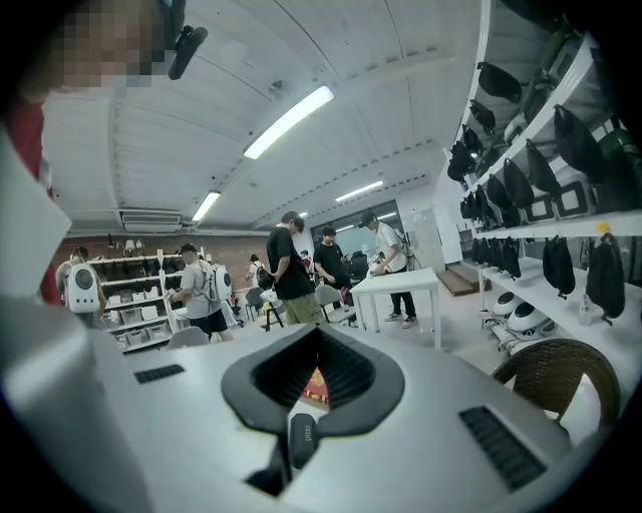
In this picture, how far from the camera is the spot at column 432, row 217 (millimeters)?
It's roughly 3562 millimeters from the lens.
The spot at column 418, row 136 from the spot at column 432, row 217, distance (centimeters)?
Somewhere around 229.9 centimeters.
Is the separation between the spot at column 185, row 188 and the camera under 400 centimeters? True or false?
true
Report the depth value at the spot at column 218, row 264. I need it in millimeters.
I'd estimate 3939 millimeters.
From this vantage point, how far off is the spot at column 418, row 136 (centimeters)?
It's 208.9 centimeters away.
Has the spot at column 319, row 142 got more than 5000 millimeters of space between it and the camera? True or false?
false
